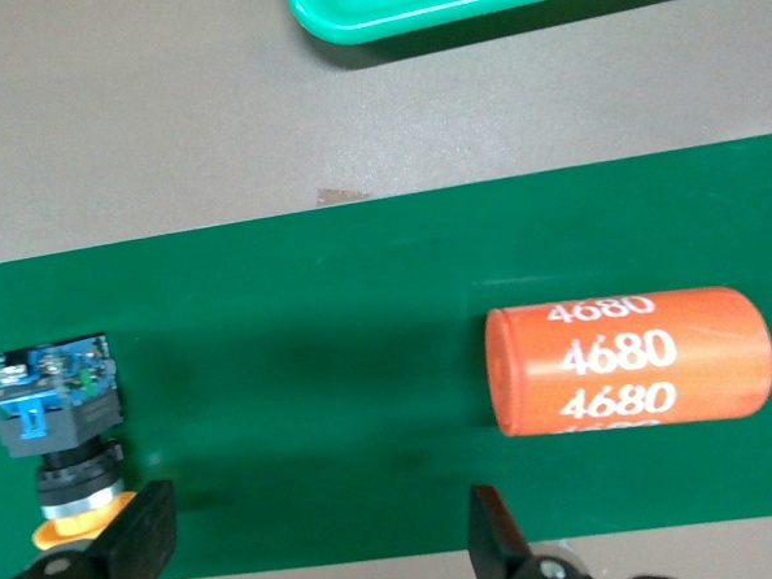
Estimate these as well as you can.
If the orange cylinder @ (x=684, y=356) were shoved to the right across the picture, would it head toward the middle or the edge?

the edge

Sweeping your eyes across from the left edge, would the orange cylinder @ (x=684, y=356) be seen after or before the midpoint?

after

